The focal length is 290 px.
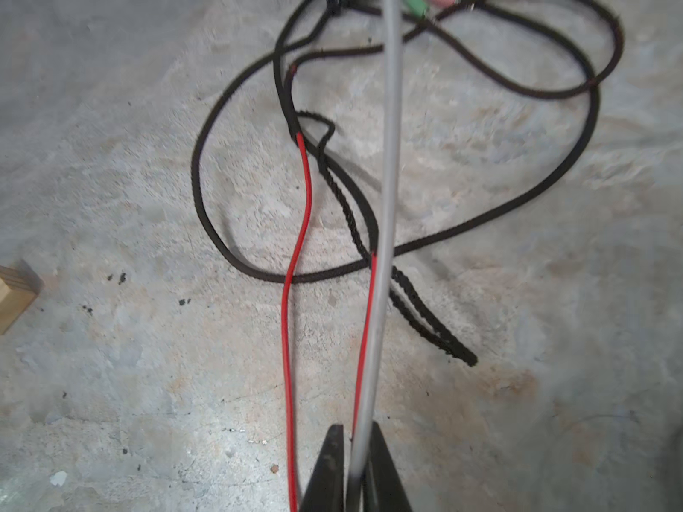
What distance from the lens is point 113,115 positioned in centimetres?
23.6

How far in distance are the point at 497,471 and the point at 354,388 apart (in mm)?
72

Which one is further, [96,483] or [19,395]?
[19,395]

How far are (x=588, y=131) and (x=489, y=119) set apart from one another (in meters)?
0.054

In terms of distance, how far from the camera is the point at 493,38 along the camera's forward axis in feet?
0.662

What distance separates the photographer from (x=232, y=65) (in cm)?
23.4

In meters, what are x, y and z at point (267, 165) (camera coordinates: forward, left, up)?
(0.196, 0.049, 0.055)

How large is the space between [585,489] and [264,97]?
27.5 centimetres

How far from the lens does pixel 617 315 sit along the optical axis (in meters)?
0.133

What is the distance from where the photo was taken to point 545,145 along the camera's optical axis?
0.169m

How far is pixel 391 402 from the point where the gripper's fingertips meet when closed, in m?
0.052

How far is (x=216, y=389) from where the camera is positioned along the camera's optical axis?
0.152 metres

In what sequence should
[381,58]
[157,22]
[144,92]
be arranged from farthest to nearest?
1. [157,22]
2. [144,92]
3. [381,58]

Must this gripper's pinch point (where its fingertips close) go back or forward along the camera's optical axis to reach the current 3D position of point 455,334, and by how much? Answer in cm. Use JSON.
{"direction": "forward", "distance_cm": 5.1}

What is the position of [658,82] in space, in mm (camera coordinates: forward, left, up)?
(171, -188, 96)

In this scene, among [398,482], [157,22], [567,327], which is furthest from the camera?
[157,22]

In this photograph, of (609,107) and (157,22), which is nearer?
(609,107)

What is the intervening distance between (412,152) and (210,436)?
0.188m

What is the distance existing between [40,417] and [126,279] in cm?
8.3

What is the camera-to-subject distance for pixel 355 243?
167 millimetres

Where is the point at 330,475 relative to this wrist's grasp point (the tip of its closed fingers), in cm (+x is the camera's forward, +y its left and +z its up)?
(-2.5, 0.5, 0.8)

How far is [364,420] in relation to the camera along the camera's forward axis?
0.083 m

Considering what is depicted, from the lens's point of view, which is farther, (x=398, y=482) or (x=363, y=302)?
(x=363, y=302)

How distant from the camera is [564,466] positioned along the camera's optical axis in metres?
0.117

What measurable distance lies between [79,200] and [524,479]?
309 millimetres

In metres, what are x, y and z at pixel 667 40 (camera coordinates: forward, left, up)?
(0.180, -0.201, 0.123)

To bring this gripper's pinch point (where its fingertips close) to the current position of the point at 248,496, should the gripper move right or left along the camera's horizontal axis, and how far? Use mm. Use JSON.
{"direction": "left", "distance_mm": 47}
